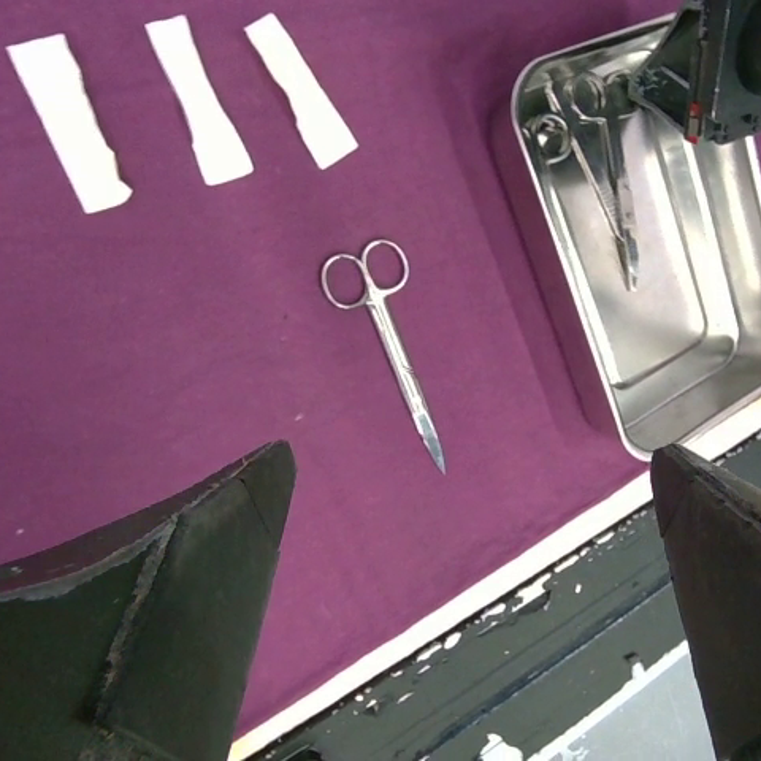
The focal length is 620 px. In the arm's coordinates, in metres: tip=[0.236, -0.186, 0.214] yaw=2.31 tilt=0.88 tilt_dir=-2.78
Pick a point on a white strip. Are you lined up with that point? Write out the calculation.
White strip: pixel (43, 62)
Where the gripper would land if lowered vertically: (326, 393)
Offset right in the picture ≈ -0.121 m
Offset up in the picture ≈ 0.149 m
Picture right, in the arm's axes = (cos(yaw), sin(yaw)) = (cos(2.31), sin(2.31)) = (-0.674, 0.739)
Picture up, in the arm's axes = (-sin(yaw), cos(yaw)) = (-0.739, -0.674)
Move = offset right × picture right + offset up × picture up = -0.121 × (-0.674, 0.739) + 0.149 × (-0.739, -0.674) = (-0.029, -0.190) m
New position = tip + move = (0.236, -0.186) + (-0.029, -0.190) = (0.207, -0.376) m
Length of the move = √((-0.029)² + (-0.190)²) = 0.192 m
Lined up (within 0.02 m)? 0.192 ≥ 0.02, so no
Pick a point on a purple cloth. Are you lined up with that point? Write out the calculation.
Purple cloth: pixel (152, 336)
Where the gripper would land if lowered vertically: (326, 393)
Offset right in the picture ≈ -0.083 m
Offset up in the picture ≈ 0.031 m
Picture right, in the arm's axes = (cos(yaw), sin(yaw)) = (cos(2.31), sin(2.31)) = (-0.674, 0.739)
Picture up, in the arm's axes = (-sin(yaw), cos(yaw)) = (-0.739, -0.674)
Move = offset right × picture right + offset up × picture up = -0.083 × (-0.674, 0.739) + 0.031 × (-0.739, -0.674) = (0.033, -0.082) m
New position = tip + move = (0.236, -0.186) + (0.033, -0.082) = (0.269, -0.268) m
Length of the move = √(0.033² + (-0.082)²) = 0.088 m
Lined up (within 0.02 m)? 0.088 ≥ 0.02, so no
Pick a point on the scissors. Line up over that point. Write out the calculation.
Scissors: pixel (374, 294)
Where the gripper would land if lowered vertically: (326, 393)
Offset right in the picture ≈ 0.027 m
Offset up in the picture ≈ 0.053 m
Picture right, in the arm's axes = (cos(yaw), sin(yaw)) = (cos(2.31), sin(2.31)) = (-0.674, 0.739)
Picture up, in the arm's axes = (-sin(yaw), cos(yaw)) = (-0.739, -0.674)
Move = offset right × picture right + offset up × picture up = 0.027 × (-0.674, 0.739) + 0.053 × (-0.739, -0.674) = (-0.057, -0.016) m
New position = tip + move = (0.236, -0.186) + (-0.057, -0.016) = (0.179, -0.202) m
Length of the move = √((-0.057)² + (-0.016)²) = 0.059 m
Already lined up (within 0.02 m)? 0.059 ≥ 0.02, so no
